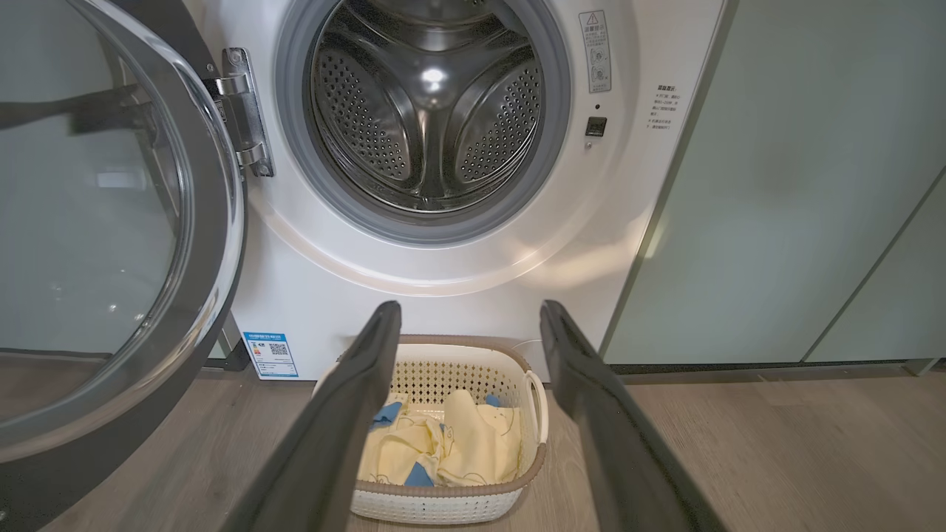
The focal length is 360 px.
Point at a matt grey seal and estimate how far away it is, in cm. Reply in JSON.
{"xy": [291, 148], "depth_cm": 42.4}
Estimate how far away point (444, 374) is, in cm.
60.8
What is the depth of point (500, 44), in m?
0.389
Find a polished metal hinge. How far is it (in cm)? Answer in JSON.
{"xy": [247, 110], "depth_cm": 39.4}
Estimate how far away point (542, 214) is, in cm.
49.0
